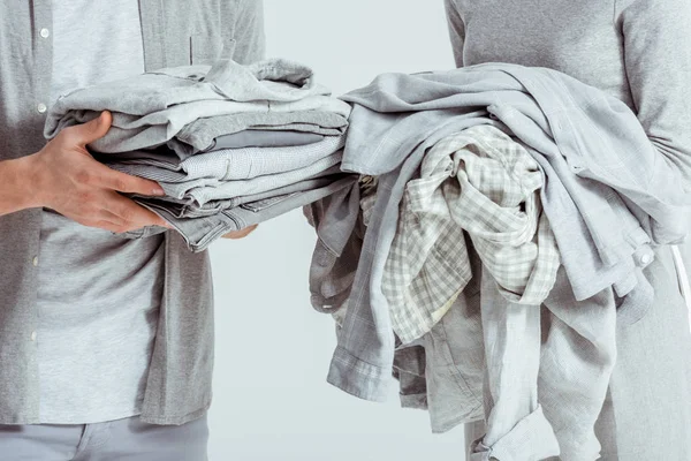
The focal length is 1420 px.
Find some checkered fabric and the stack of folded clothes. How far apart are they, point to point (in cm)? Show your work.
Checkered fabric: at (479, 211), depth ≈ 165.8 cm
Stack of folded clothes: at (218, 142), depth ≈ 166.0 cm
Difference in the image plane ≈ 31.7 cm
Depth difference = 166.0 - 165.8 = 0.2 cm
Total distance = sqrt(difference in the image plane^2 + depth difference^2) = sqrt(31.7^2 + 0.2^2) = 31.7 cm
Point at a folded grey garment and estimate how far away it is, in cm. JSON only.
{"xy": [191, 101], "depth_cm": 165.3}
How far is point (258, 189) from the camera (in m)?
1.725
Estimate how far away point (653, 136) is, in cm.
179.2
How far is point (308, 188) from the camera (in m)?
1.793
